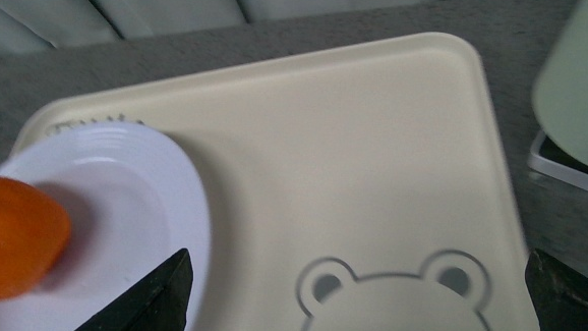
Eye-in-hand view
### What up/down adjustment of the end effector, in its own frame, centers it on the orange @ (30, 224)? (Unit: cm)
Down by 7.8 cm

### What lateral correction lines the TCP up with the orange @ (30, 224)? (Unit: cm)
Left by 17.8 cm

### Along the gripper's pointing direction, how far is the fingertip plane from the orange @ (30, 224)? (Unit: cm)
11.3 cm

